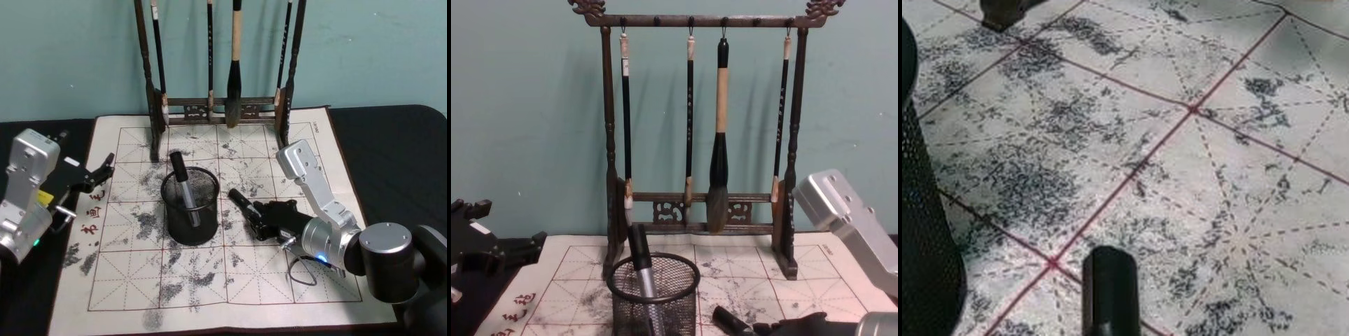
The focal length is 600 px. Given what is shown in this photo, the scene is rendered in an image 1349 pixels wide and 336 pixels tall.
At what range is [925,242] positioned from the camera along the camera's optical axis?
0.172m

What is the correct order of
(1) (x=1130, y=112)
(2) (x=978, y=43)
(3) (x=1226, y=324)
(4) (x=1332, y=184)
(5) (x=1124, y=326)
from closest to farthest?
(5) (x=1124, y=326) → (3) (x=1226, y=324) → (4) (x=1332, y=184) → (1) (x=1130, y=112) → (2) (x=978, y=43)

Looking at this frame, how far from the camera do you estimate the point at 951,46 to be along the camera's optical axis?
0.310 m

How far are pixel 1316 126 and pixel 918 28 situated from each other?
0.685 ft

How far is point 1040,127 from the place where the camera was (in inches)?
10.56

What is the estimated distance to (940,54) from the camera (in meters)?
0.306

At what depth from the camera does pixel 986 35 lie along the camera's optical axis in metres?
0.317

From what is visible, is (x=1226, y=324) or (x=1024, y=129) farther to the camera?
(x=1024, y=129)

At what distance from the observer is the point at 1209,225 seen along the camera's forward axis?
0.763 feet

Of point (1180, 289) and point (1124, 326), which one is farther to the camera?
point (1180, 289)

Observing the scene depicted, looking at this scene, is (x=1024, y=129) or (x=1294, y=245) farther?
(x=1024, y=129)

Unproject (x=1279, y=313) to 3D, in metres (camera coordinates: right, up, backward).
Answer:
(0.053, -0.050, -0.207)

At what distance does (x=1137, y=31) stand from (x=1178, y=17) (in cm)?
2.6

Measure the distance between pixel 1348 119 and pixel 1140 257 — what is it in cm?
12.2

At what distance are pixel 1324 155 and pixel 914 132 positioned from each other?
0.173m

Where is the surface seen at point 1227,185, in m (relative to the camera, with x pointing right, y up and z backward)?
(0.041, -0.007, -0.247)

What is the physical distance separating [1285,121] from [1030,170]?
0.116 metres

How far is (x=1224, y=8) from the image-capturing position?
337 mm

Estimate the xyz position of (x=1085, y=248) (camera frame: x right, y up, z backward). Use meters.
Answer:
(-0.015, -0.030, -0.223)

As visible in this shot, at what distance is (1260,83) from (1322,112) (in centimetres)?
3.2

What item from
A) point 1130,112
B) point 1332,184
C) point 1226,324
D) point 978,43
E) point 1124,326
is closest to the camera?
point 1124,326

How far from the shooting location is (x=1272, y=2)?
0.342 metres

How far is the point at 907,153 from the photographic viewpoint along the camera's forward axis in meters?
0.152
